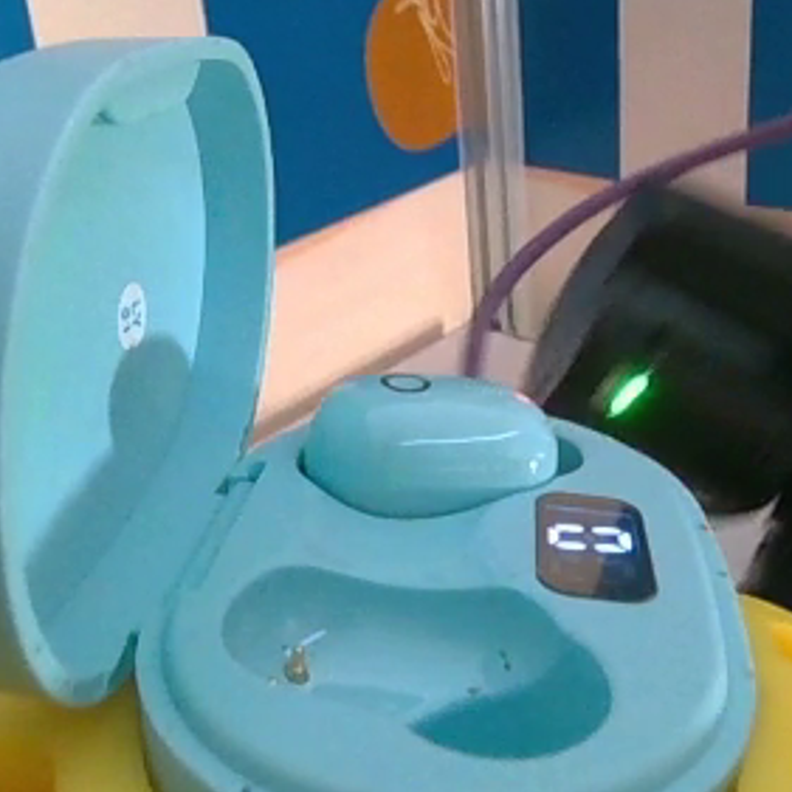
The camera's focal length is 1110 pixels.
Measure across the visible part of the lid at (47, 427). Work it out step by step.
Physical size ≈ 3.8 cm
Opposite edges: (4, 689), (112, 44)
Size in pixels = sqrt((112 - 4)^2 + (689 - 44)^2) = 654 px
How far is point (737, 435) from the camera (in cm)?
25.4
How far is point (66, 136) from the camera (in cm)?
5.7
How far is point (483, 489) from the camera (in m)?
0.087
